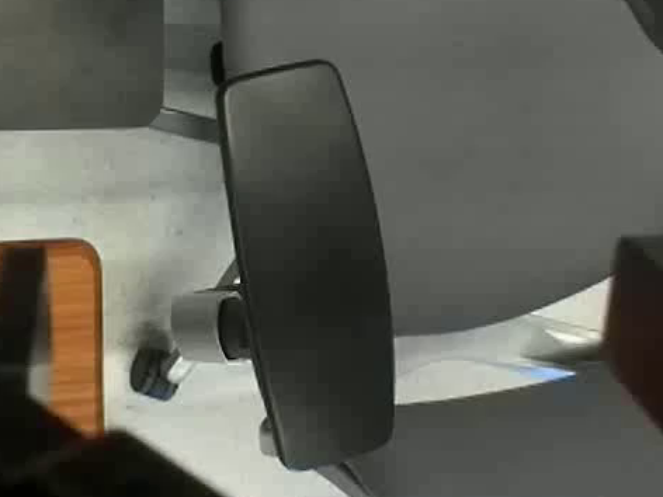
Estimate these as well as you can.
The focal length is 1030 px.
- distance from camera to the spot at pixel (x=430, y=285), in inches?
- roughly 37.4 in
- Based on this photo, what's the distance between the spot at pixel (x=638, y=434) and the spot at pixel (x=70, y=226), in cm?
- roughly 77.3 cm
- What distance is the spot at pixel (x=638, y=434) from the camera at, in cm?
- roughly 81.2 cm
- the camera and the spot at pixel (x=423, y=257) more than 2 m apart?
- no
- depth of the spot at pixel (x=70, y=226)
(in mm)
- roughly 1321 mm
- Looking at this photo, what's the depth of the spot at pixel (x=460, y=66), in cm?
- roughly 92.4 cm
